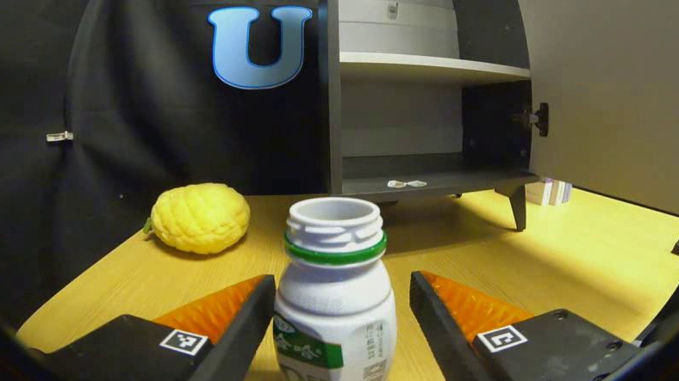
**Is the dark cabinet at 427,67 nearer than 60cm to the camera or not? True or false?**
True

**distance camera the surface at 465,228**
50.3cm

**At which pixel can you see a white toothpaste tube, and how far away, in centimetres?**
The camera can't see the white toothpaste tube from here.

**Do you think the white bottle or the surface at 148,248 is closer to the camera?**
The white bottle

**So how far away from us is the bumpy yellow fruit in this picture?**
38.4cm

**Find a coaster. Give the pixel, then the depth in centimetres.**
There isn't a coaster in this view.

